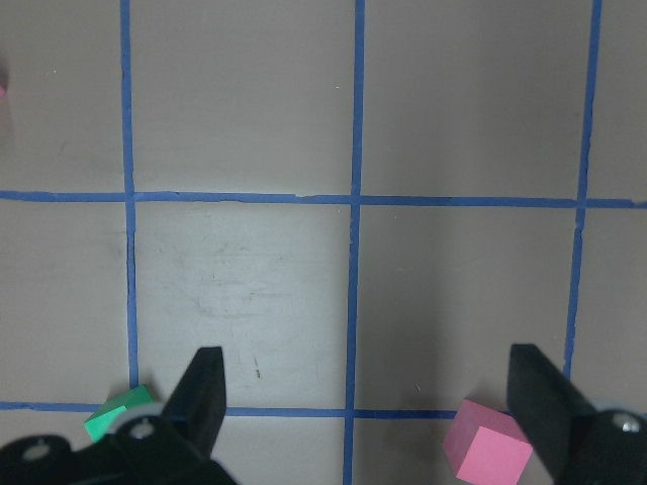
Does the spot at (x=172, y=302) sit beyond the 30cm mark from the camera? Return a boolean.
true

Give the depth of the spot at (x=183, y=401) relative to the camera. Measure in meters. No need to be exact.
0.11m

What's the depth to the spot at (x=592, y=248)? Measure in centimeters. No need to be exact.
51cm

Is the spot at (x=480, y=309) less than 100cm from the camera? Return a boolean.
true

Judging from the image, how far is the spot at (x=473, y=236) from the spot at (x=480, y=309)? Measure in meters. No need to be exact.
0.08m

